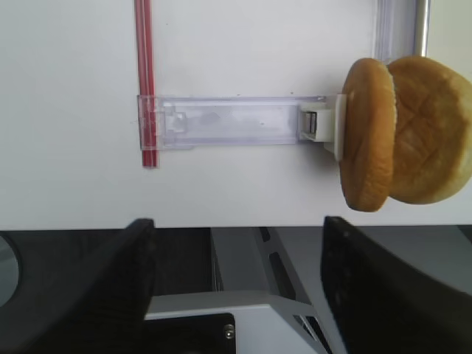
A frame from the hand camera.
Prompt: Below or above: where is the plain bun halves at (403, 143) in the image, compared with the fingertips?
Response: Above.

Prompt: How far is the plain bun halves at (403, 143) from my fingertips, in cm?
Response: About 14.7 centimetres.

